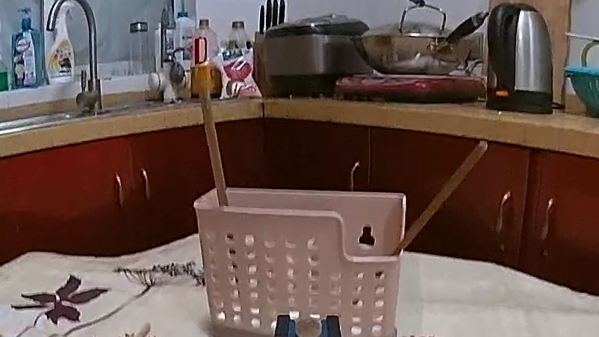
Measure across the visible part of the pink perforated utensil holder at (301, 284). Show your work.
True size ~ 17.8 cm
Edges: (204, 269), (399, 277)
Size in pixels = sqrt((399 - 204)**2 + (277 - 269)**2) = 195 px
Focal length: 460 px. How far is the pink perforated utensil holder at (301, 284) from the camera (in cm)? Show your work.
Depth = focal length * true size / size in pixels = 460 * 17.8 / 195 = 42.0 cm
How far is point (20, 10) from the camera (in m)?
1.180
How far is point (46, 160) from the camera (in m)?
0.830
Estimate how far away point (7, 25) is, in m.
1.183
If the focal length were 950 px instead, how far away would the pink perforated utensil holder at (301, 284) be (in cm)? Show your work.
Depth = focal length * true size / size in pixels = 950 * 17.8 / 195 = 86.7 cm
